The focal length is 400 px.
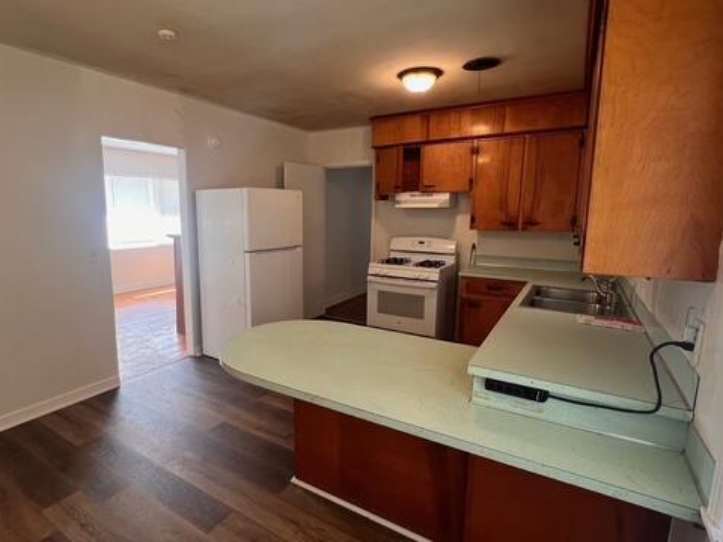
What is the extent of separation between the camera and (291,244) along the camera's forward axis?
399cm

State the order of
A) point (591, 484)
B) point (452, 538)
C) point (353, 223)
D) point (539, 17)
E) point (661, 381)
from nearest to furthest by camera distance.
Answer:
point (591, 484), point (661, 381), point (452, 538), point (539, 17), point (353, 223)

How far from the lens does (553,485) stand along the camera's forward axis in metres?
1.33

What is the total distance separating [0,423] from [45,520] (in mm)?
1081

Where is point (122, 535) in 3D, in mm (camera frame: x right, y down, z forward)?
(-1057, 1167, 1666)

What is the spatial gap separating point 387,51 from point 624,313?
212 cm

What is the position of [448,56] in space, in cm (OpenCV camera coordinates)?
(55, -138, 261)

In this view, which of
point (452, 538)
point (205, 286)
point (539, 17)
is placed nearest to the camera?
point (452, 538)

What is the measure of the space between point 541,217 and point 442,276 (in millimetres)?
1011

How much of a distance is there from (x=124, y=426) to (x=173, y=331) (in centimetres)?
208

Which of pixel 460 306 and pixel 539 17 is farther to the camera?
pixel 460 306

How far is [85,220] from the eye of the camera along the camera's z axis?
270cm

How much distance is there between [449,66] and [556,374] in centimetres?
226

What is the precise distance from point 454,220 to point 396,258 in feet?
2.42

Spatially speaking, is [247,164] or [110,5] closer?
[110,5]

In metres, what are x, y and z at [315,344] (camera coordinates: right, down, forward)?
(-0.23, 0.36, 1.92)

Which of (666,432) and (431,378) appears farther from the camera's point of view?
(431,378)

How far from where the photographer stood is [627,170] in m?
1.07

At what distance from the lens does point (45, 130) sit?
244cm

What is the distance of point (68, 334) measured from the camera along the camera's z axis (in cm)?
269

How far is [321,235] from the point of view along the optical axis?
4.96 meters

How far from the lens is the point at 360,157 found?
15.4ft

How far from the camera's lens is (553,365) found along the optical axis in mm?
1470
